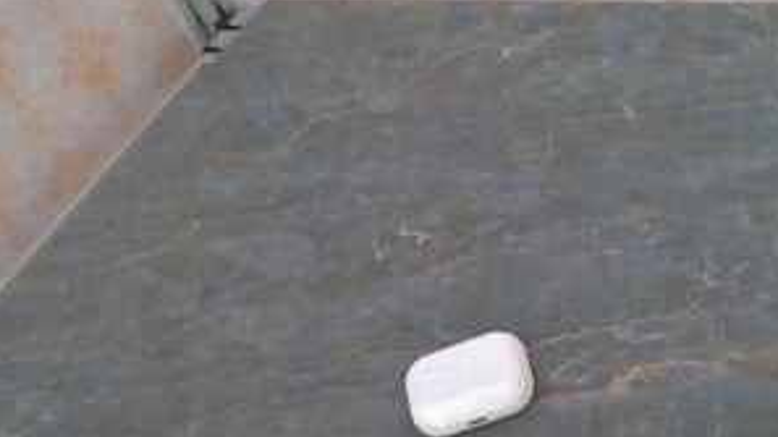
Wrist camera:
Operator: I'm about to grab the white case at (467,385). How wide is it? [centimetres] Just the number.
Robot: 4.0
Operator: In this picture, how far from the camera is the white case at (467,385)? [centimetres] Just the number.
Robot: 47.3
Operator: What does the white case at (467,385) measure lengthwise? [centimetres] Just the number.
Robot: 5.7
